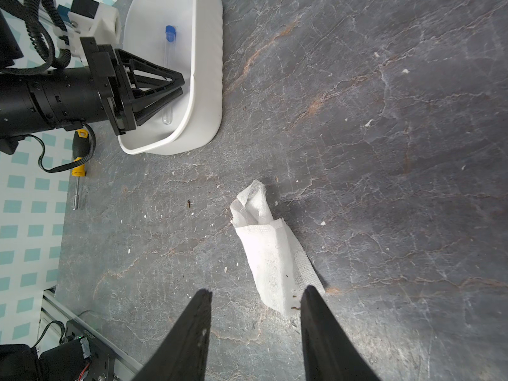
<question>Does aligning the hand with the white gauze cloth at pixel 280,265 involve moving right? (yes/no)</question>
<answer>yes</answer>
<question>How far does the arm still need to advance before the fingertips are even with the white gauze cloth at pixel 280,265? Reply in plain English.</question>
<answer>The gripper's remaining advance to be level with the white gauze cloth at pixel 280,265 is 0.075 m.</answer>
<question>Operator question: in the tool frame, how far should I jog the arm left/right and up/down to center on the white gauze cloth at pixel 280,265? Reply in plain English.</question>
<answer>The sideways and vertical offset from the gripper's axis to the white gauze cloth at pixel 280,265 is 0.023 m right and 0.054 m down.</answer>
